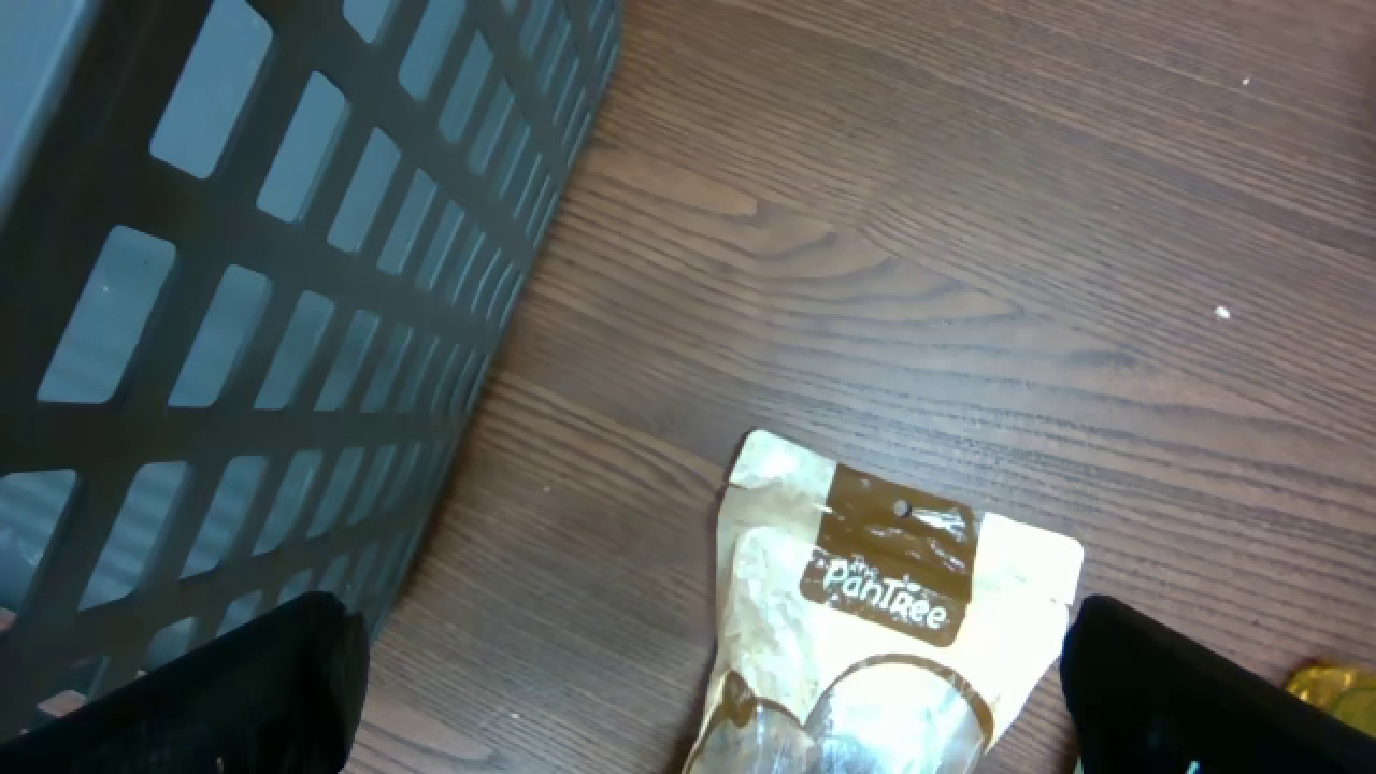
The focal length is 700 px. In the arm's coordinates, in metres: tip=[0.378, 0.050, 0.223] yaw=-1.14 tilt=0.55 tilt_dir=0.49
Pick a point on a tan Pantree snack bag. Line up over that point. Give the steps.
Tan Pantree snack bag: pixel (895, 611)
Going straight down, the gripper lands at: (705, 510)
Offset right in the picture ≈ 0.081 m
Offset up in the picture ≈ -0.041 m
Picture right, in the arm's axes = (cos(yaw), sin(yaw)) = (cos(-1.14), sin(-1.14)) = (0.418, -0.909)
Picture up, in the arm's axes = (-sin(yaw), cos(yaw)) = (0.909, 0.418)
Move = offset right * picture right + offset up * picture up = 0.081 * (0.418, -0.909) + (-0.041) * (0.909, 0.418) = (-0.003, -0.091) m
Goal = tip + move = (0.378, 0.050) + (-0.003, -0.091) = (0.375, -0.041) m
Distance to move = sqrt((-0.003)^2 + (-0.091)^2) = 0.091 m
Lined up already (within 0.02 m)? 0.091 >= 0.02, so no
